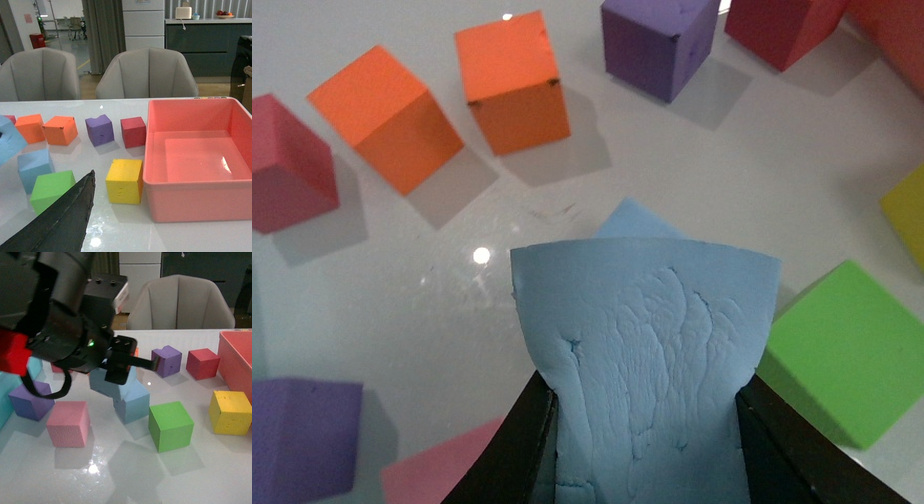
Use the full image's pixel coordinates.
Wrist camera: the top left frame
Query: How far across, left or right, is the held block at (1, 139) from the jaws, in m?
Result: Approximately 0.277 metres left.
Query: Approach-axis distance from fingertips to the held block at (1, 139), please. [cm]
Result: That'd be 22.4 centimetres.
